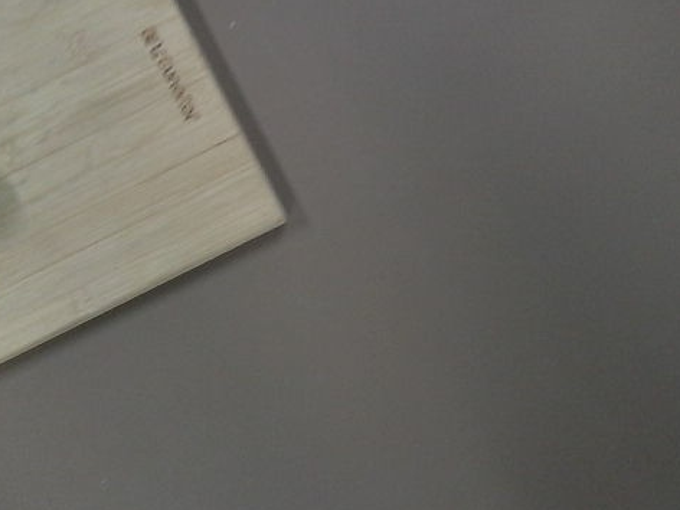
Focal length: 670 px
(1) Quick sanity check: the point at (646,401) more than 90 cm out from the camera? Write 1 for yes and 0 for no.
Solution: 0
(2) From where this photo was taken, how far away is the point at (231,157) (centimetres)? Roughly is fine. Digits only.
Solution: 44
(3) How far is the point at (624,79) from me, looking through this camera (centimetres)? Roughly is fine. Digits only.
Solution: 44
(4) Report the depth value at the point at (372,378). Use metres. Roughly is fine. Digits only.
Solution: 0.44
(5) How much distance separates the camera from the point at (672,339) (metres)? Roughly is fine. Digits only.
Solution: 0.43
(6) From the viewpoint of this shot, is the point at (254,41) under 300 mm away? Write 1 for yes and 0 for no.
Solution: 0
